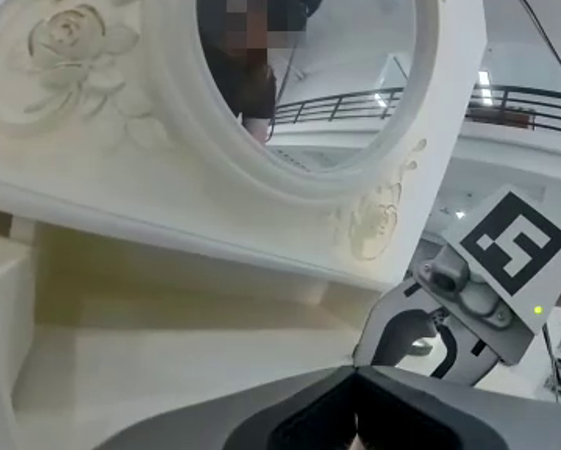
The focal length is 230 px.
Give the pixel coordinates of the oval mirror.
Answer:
(305, 25)

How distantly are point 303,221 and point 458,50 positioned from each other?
2.282 ft

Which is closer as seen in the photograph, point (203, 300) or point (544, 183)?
point (203, 300)

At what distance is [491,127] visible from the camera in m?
1.870

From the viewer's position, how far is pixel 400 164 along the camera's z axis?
43.7 centimetres

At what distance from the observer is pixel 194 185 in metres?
0.261

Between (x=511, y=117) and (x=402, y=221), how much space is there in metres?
3.123

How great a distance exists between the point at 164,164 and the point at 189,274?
0.396 ft

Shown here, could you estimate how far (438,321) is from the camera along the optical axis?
5.34 inches

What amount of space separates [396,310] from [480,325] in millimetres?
65

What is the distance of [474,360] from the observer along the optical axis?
0.343ft

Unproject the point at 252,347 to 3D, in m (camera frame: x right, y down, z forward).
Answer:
(-0.031, 0.115, 0.212)

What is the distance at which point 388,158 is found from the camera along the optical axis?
0.414 m

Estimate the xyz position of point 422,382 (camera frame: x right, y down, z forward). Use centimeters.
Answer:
(5.3, 6.3, 6.9)

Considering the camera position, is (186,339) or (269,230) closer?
(186,339)

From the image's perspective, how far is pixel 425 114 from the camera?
1.431ft

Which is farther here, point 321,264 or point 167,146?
point 321,264

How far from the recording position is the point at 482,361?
0.330 ft
